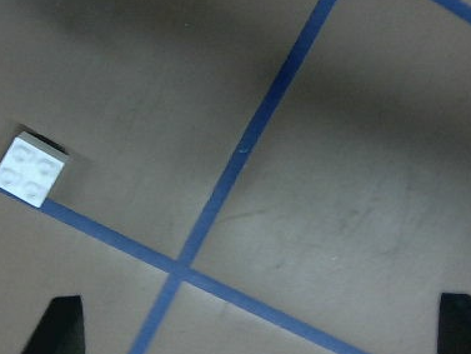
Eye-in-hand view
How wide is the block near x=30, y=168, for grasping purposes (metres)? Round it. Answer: 0.03 metres.
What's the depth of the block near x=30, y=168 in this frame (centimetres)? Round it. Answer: 34 centimetres.
